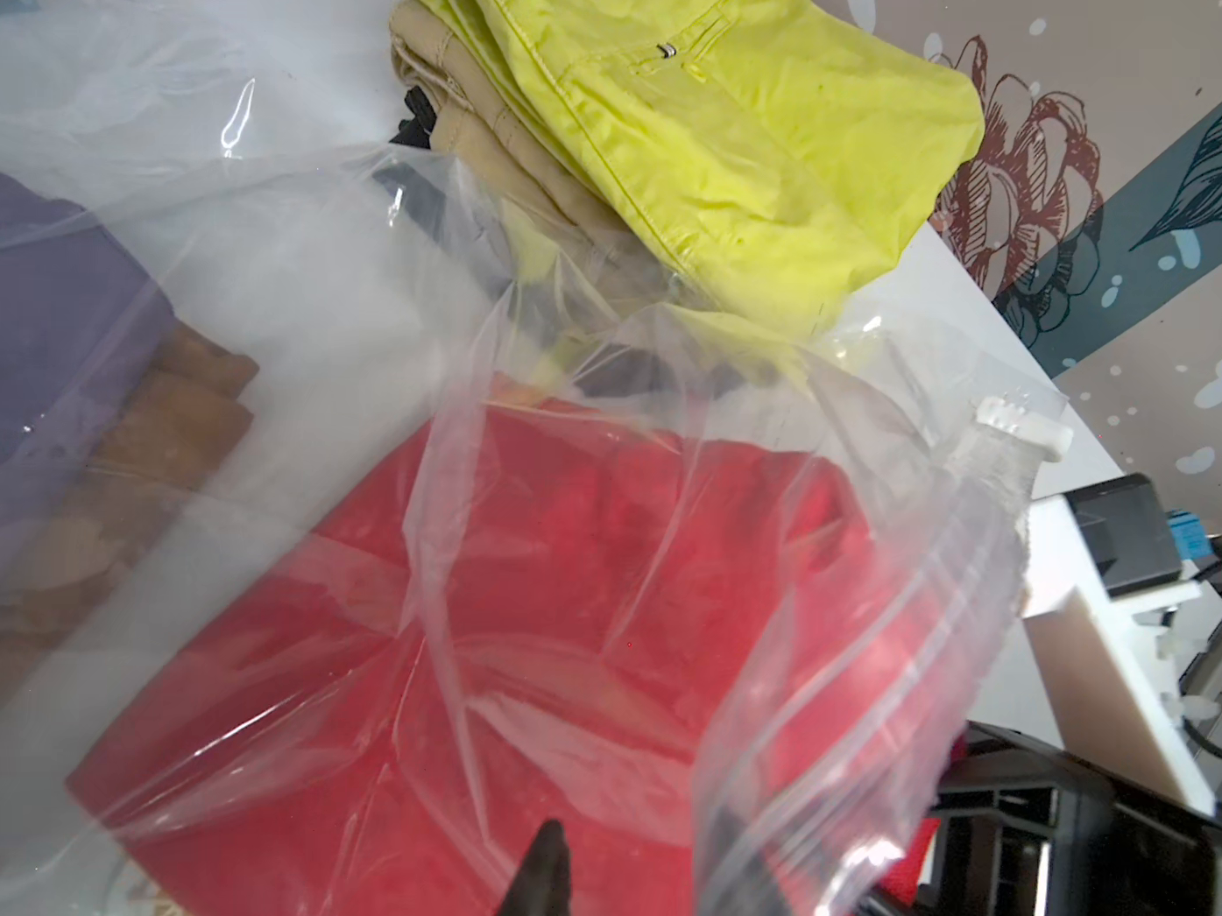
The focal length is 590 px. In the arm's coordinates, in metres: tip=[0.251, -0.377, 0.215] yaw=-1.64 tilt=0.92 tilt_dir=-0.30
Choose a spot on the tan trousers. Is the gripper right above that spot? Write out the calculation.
Tan trousers: pixel (490, 148)
Where the gripper would land: (512, 803)
Gap right in the picture ≈ -0.042 m
Gap up in the picture ≈ 0.308 m
Picture right, in the arm's axes = (cos(yaw), sin(yaw)) = (cos(-1.64), sin(-1.64)) = (-0.069, -0.998)
Picture up, in the arm's axes = (-sin(yaw), cos(yaw)) = (0.998, -0.069)
Move = gap right × picture right + gap up × picture up = -0.042 × (-0.069, -0.998) + 0.308 × (0.998, -0.069) = (0.310, 0.021) m
Goal = tip + move = (0.251, -0.377) + (0.310, 0.021) = (0.561, -0.356) m
Distance to move = √(0.310² + 0.021²) = 0.311 m
Lined up (within 0.02 m)? 0.311 ≥ 0.02, so no
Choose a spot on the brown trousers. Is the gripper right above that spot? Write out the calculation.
Brown trousers: pixel (163, 420)
Where the gripper would land: (512, 803)
Gap right in the picture ≈ -0.170 m
Gap up in the picture ≈ 0.149 m
Picture right, in the arm's axes = (cos(yaw), sin(yaw)) = (cos(-1.64), sin(-1.64)) = (-0.069, -0.998)
Picture up, in the arm's axes = (-sin(yaw), cos(yaw)) = (0.998, -0.069)
Move = gap right × picture right + gap up × picture up = -0.170 × (-0.069, -0.998) + 0.149 × (0.998, -0.069) = (0.160, 0.159) m
Goal = tip + move = (0.251, -0.377) + (0.160, 0.159) = (0.411, -0.218) m
Distance to move = √(0.160² + 0.159²) = 0.226 m
Lined up (within 0.02 m)? 0.226 ≥ 0.02, so no
